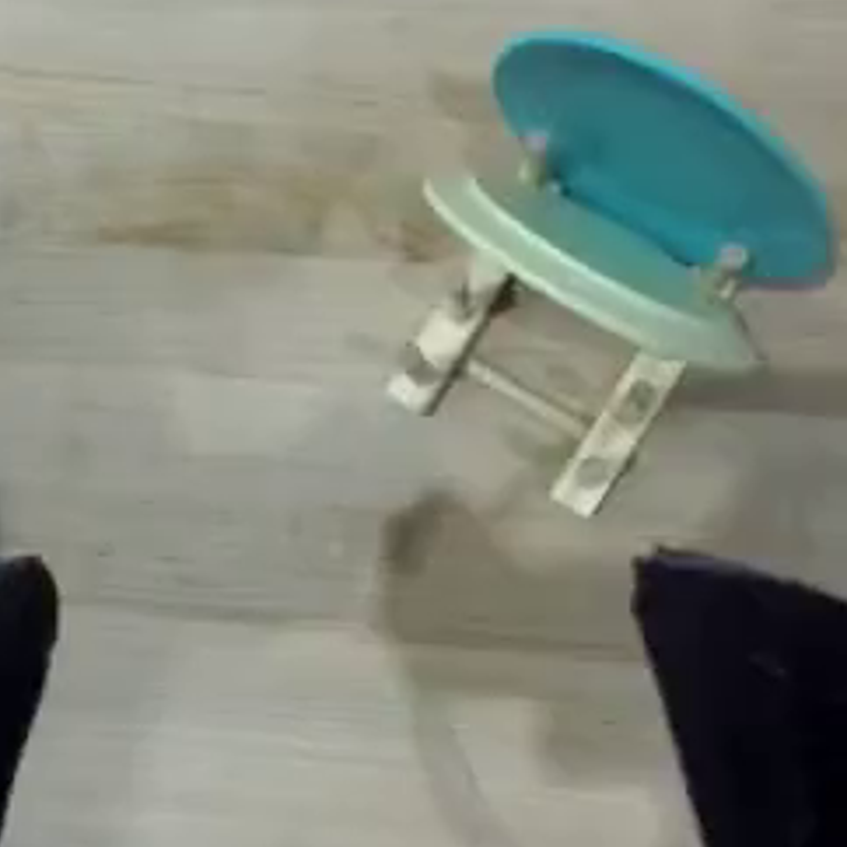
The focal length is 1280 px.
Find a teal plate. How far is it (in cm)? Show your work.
Location: (666, 159)
Edge pixels: (498, 60), (833, 250)
Size in pixels = √((833 − 498)² + (250 − 60)²) = 385 px
True size ≈ 11.1 cm
Distance from the camera = focal length × true size ÷ size in pixels = 1280 × 11.1 ÷ 385 = 36.9 cm
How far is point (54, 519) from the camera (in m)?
0.48
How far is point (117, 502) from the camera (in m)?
0.48
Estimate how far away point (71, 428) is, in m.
0.48
